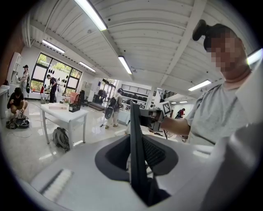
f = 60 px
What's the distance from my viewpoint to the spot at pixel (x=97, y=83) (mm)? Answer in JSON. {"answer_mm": 4808}
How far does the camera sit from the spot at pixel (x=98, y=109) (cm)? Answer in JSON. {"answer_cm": 409.9}
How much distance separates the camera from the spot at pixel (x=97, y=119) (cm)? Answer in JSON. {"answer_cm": 274.9}
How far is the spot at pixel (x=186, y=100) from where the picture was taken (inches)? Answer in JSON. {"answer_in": 172.5}
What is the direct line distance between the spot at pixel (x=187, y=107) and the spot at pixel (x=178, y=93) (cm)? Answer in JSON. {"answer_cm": 191.2}
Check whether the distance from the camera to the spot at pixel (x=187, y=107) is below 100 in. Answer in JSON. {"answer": false}
